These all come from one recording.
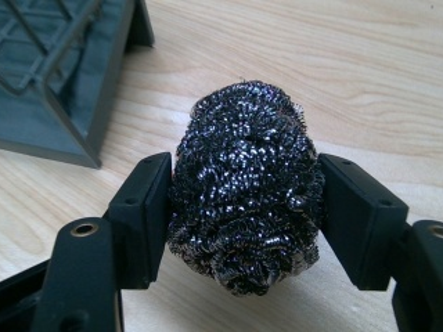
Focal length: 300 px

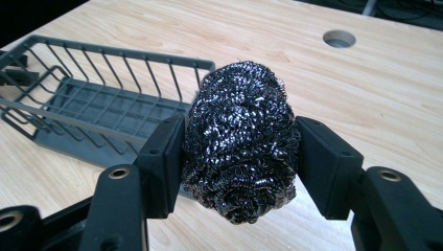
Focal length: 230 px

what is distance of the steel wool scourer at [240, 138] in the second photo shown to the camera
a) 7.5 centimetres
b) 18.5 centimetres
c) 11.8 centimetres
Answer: a) 7.5 centimetres
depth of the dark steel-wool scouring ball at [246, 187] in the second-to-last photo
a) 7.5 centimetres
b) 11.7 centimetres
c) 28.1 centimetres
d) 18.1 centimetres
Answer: a) 7.5 centimetres
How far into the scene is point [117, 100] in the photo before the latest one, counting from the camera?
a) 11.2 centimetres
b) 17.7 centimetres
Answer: b) 17.7 centimetres
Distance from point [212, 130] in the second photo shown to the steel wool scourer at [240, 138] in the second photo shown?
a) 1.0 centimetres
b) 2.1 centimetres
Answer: a) 1.0 centimetres
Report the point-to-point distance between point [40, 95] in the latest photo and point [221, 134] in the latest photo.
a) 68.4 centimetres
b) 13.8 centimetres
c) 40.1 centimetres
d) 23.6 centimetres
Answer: c) 40.1 centimetres
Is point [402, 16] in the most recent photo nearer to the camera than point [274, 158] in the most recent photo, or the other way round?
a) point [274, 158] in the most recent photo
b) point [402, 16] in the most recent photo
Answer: a) point [274, 158] in the most recent photo
